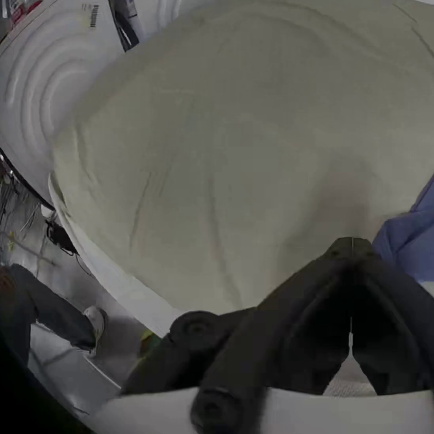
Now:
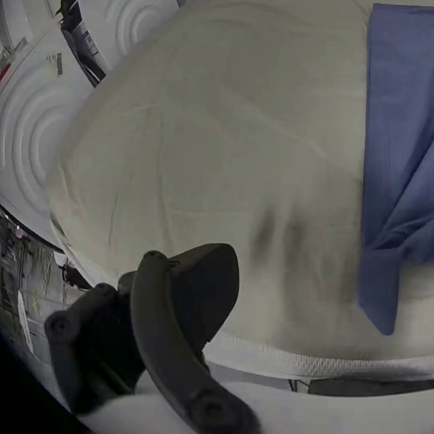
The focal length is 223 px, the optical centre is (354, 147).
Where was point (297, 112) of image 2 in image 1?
[379, 151]
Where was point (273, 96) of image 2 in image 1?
[351, 127]
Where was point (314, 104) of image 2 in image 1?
[395, 146]
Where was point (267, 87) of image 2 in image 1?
[344, 114]
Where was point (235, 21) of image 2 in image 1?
[297, 26]
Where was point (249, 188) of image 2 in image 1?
[329, 223]
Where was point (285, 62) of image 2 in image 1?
[360, 90]
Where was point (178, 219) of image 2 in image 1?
[235, 241]
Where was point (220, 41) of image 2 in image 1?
[282, 44]
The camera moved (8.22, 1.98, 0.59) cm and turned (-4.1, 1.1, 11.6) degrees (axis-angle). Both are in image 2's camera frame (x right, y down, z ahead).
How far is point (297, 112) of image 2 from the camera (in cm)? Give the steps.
Same point in image 1: (379, 151)
Lens distortion: small
With the camera's turn undone = (379, 151) rotated by (4.1, -1.1, -11.6) degrees = (373, 130)
Shift in x = 373 - 297 = 76 px
Pixels from centre = 373 - 354 = 19 px
Depth = (focal length · move right - pixels from centre · move ahead) / shift = (223 · 8.22 - 19 · 0.59) / 76 = (1833.06 - 11.21) / 76 = 1821.85 / 76 = 24.0 cm
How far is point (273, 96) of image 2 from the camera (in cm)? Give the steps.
Same point in image 1: (351, 127)
Lens distortion: too large to triangulate
Depth by eye ≈ 25.0 cm
